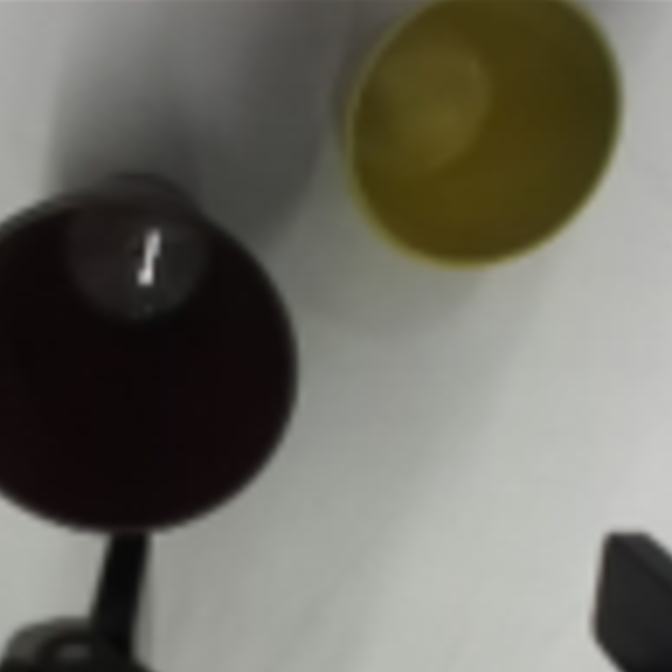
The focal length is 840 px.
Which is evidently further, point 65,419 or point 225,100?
point 225,100

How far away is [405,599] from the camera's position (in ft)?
1.32

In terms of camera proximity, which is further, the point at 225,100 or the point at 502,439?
the point at 502,439

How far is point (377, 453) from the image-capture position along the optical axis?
376mm

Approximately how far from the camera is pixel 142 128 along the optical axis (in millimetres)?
319

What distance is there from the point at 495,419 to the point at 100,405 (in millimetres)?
182

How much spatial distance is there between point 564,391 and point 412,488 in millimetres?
78

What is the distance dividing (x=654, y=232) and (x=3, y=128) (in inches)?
10.17

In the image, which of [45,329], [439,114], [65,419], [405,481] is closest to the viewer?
[65,419]

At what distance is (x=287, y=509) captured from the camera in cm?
37.8

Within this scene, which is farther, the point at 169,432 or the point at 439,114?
the point at 439,114

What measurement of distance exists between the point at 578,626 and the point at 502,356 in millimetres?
156

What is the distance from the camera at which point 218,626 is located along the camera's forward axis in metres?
0.39

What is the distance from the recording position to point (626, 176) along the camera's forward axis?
35.4cm

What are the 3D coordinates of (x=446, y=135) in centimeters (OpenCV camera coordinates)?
(4.0, -7.5, 33.6)

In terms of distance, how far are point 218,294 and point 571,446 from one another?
0.585 ft

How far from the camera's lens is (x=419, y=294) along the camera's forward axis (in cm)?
35.6

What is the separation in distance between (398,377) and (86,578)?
17.3 cm

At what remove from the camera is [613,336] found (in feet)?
1.23

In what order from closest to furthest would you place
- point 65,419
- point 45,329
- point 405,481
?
point 65,419 → point 45,329 → point 405,481

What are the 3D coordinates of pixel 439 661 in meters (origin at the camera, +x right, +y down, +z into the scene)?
(0.053, 0.166, 0.420)

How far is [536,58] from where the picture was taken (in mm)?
295

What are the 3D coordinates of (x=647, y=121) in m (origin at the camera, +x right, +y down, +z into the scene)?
(0.117, -0.080, 0.349)
